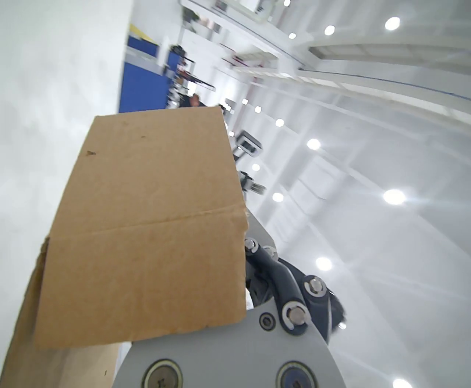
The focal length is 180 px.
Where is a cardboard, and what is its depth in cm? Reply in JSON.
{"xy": [146, 256], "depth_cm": 5.9}
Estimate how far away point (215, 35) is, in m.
6.04
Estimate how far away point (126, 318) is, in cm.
5.3
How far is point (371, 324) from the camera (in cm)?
392.6
